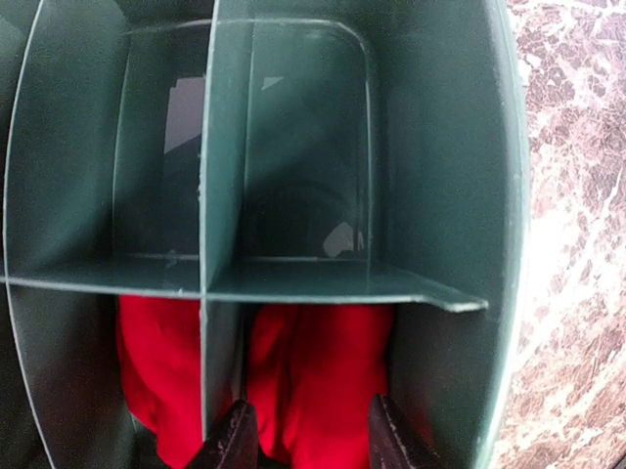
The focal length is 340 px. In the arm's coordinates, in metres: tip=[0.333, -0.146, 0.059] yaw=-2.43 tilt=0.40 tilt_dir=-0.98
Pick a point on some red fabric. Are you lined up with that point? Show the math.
Red fabric: at (316, 365)
Going straight down, the gripper lands at: (309, 390)
Gap right in the picture ~ 0.002 m
Gap up in the picture ~ 0.009 m
Picture right, in the arm's axes = (cos(yaw), sin(yaw)) = (cos(-2.43), sin(-2.43)) = (-0.757, -0.653)
Picture up, in the arm's axes = (-sin(yaw), cos(yaw)) = (0.653, -0.757)
Move = gap right * picture right + gap up * picture up = 0.002 * (-0.757, -0.653) + 0.009 * (0.653, -0.757) = (0.004, -0.008) m
Target = tip + move = (0.333, -0.146) + (0.004, -0.008) = (0.337, -0.154) m
Length of the move = sqrt(0.004**2 + (-0.008)**2) = 0.009 m
Lined up (within 0.02 m)? 0.009 < 0.02, so yes
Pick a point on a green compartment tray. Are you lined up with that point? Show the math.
Green compartment tray: at (151, 121)
Going straight down, the gripper lands at: (309, 390)
Gap right in the picture ~ -0.063 m
Gap up in the picture ~ 0.100 m
Picture right, in the arm's axes = (cos(yaw), sin(yaw)) = (cos(-2.43), sin(-2.43)) = (-0.757, -0.653)
Picture up, in the arm's axes = (-sin(yaw), cos(yaw)) = (0.653, -0.757)
Move = gap right * picture right + gap up * picture up = -0.063 * (-0.757, -0.653) + 0.100 * (0.653, -0.757) = (0.113, -0.035) m
Target = tip + move = (0.333, -0.146) + (0.113, -0.035) = (0.446, -0.181) m
Length of the move = sqrt(0.113**2 + (-0.035)**2) = 0.118 m
Lined up (within 0.02 m)? 0.118 >= 0.02, so no
